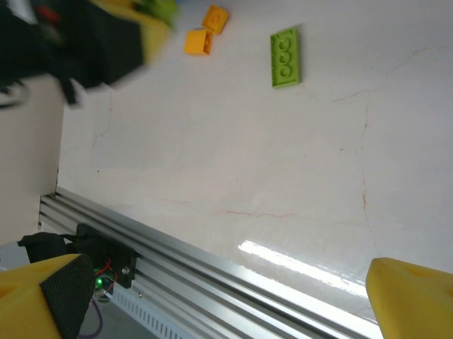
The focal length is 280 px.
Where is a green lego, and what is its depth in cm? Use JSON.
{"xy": [285, 59], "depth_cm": 32.2}
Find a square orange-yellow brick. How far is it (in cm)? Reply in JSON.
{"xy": [214, 20], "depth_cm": 38.2}
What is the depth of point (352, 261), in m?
0.284
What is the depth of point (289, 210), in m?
0.325
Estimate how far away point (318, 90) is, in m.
0.307
